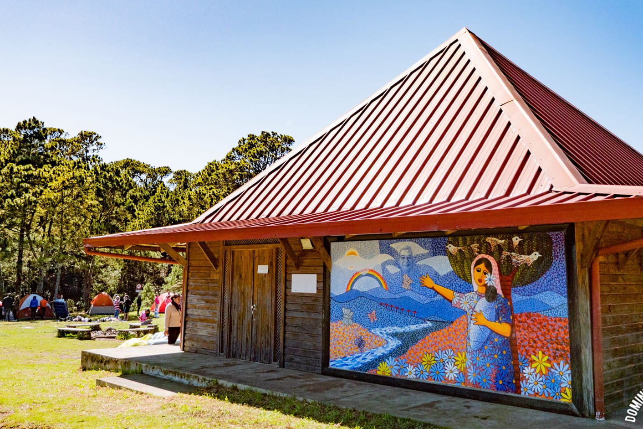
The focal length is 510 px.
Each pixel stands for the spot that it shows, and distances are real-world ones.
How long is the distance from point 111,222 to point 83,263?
3.71 meters

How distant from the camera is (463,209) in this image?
6.28 m

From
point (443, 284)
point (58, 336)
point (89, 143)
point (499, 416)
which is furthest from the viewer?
point (89, 143)

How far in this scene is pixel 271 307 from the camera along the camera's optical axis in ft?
32.8

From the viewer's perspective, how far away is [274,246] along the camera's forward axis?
397 inches

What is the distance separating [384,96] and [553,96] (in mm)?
3939

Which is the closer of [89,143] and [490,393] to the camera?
[490,393]

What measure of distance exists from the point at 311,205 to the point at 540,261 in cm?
441

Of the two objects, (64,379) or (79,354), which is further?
(79,354)

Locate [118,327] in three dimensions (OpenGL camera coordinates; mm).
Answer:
(-8671, -4815, -22042)

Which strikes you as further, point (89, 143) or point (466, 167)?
point (89, 143)

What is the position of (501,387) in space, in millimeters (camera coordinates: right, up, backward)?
(2418, -2322, -6861)

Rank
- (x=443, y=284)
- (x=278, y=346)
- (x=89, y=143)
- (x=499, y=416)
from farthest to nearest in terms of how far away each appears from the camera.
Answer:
(x=89, y=143), (x=278, y=346), (x=443, y=284), (x=499, y=416)

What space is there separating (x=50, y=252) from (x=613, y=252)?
101ft

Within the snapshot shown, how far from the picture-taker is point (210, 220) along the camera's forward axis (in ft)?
38.7

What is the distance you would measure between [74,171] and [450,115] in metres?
28.2

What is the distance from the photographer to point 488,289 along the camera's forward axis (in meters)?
7.05

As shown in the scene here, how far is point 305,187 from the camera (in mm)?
10578

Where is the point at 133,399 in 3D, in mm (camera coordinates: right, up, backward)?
(-2843, -2788, -7777)

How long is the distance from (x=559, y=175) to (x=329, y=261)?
13.3 feet

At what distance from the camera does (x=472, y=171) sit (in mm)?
7775

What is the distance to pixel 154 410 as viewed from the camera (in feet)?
22.9

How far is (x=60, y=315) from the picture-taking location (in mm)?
26381
